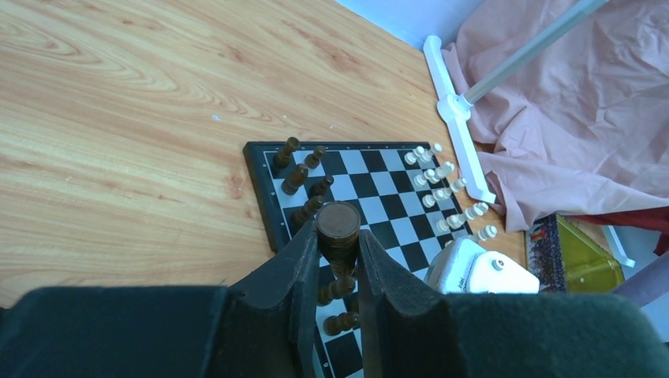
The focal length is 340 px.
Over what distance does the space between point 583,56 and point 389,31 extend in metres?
0.328

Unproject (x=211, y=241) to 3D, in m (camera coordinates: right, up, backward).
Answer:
(-0.111, -0.042, -0.294)

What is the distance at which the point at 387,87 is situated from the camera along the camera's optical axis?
550mm

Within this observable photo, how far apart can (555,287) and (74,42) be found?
0.617 m

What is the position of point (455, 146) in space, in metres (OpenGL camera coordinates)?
(0.190, 0.077, -0.560)

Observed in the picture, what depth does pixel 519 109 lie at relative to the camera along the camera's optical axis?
57.0 centimetres

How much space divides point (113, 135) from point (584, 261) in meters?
0.708

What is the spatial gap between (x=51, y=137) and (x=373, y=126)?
1.162 feet

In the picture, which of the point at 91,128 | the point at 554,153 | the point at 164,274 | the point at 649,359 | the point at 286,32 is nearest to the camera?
the point at 649,359

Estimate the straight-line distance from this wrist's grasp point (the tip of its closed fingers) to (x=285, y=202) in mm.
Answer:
189

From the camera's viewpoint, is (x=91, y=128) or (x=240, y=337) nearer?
(x=240, y=337)

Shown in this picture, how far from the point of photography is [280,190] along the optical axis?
1.096 ft

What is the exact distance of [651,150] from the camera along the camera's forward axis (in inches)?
19.96

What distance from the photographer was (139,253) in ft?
0.855

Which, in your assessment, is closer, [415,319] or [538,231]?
[415,319]

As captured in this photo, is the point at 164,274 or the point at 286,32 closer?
the point at 164,274

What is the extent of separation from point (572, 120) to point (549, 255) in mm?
235

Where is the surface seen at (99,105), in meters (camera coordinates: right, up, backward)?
(-0.212, 0.077, -0.297)

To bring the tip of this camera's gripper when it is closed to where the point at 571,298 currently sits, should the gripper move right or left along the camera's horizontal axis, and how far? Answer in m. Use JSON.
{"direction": "right", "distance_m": 0.024}

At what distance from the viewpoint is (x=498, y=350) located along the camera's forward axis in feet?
0.099

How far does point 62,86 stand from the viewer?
288 mm

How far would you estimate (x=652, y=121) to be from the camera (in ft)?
1.637

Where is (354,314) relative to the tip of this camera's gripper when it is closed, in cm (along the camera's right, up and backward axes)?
(1.3, -8.4, -13.6)

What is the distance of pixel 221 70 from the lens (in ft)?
1.267

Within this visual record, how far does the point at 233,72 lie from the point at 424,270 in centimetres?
31.7

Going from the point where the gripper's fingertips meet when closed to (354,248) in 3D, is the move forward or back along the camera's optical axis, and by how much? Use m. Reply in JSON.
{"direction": "back", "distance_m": 0.018}

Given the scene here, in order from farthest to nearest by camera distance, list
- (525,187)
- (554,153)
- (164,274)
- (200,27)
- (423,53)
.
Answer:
1. (423,53)
2. (554,153)
3. (525,187)
4. (200,27)
5. (164,274)
